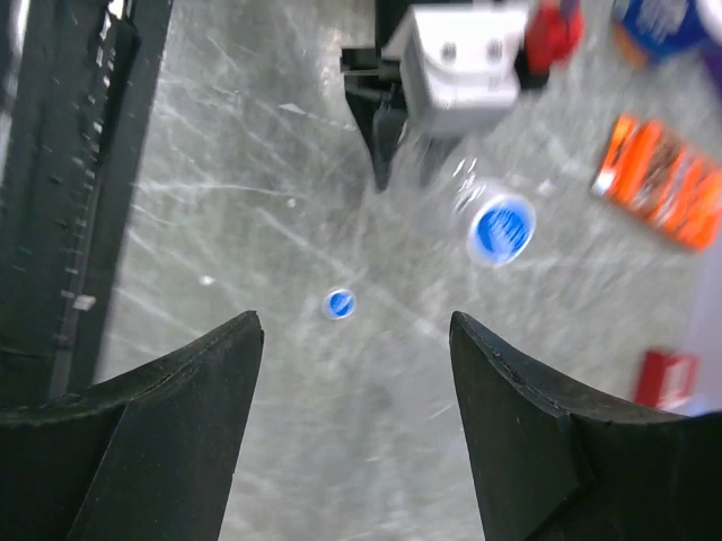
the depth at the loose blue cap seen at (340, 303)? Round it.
44cm.

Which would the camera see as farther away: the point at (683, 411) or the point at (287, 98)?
The point at (683, 411) is the farther one.

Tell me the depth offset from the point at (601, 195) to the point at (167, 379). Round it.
That's about -45cm.

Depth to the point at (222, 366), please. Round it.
About 11cm from the camera.

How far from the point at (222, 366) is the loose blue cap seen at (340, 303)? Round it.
The distance is about 33cm.

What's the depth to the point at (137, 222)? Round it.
Approximately 38cm.

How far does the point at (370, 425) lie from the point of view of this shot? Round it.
Around 48cm.

